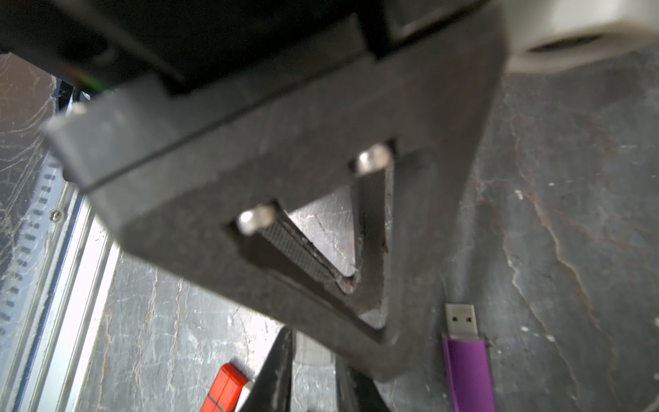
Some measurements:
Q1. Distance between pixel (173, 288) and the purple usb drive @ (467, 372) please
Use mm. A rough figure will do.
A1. 183 millimetres.

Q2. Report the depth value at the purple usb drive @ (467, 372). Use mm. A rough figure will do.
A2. 105 millimetres.

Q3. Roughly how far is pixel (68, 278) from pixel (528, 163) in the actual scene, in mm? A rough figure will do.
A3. 339 millimetres.

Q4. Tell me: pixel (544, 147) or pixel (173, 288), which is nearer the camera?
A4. Pixel (544, 147).

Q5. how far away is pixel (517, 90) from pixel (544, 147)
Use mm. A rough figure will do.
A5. 32 millimetres.

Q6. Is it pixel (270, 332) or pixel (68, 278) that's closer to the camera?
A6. Pixel (270, 332).

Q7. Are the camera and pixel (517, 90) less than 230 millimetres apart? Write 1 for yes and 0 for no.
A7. 1

